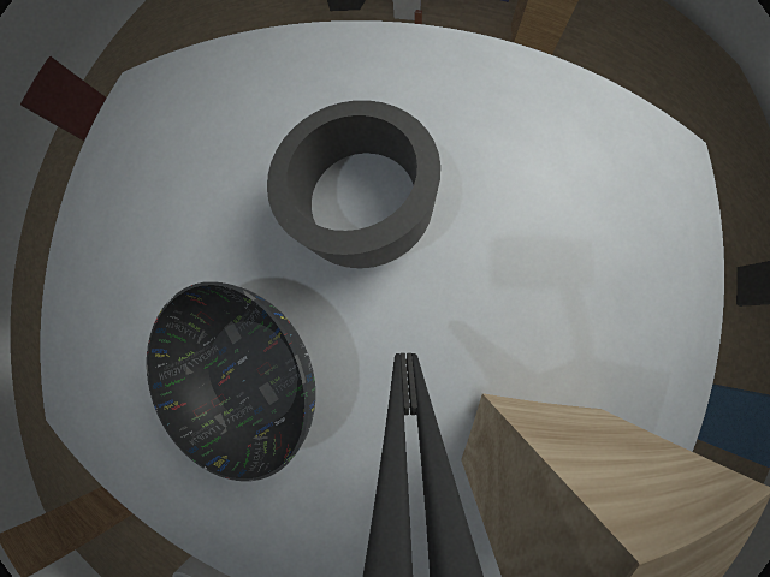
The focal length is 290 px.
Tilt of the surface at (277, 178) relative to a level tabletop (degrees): 0
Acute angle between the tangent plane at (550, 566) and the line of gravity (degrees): 0
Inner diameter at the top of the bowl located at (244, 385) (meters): 0.125
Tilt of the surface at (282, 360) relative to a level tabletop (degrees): 0
